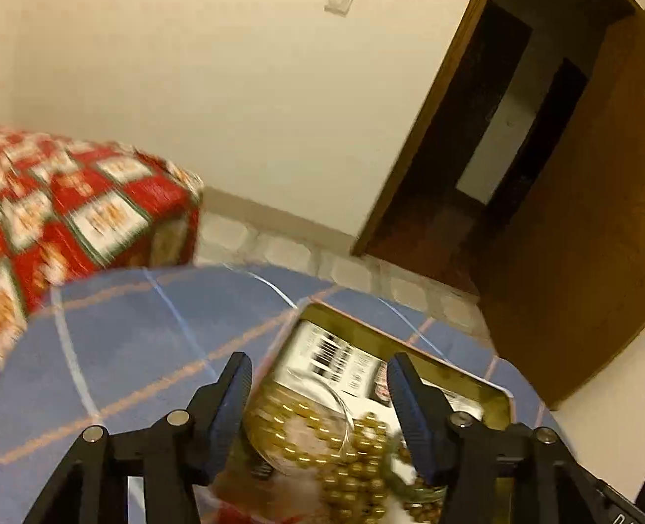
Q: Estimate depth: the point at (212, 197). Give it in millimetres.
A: 1356 mm
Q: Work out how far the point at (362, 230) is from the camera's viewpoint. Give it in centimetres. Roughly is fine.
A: 141 cm
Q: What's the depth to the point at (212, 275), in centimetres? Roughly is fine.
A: 27 cm
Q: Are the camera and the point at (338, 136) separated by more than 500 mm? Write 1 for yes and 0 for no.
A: 1
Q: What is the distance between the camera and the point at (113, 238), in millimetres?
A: 262 mm
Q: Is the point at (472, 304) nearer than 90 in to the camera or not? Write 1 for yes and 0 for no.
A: 1
